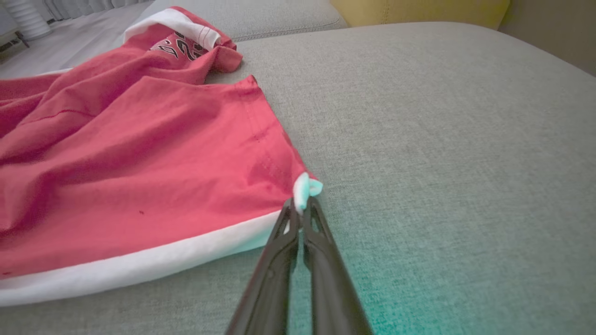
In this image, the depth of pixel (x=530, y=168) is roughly 137 millimetres.
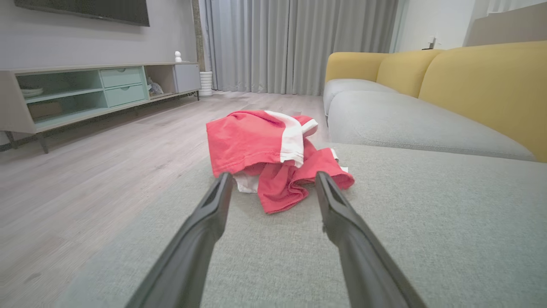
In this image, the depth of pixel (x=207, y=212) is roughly 78 millimetres.
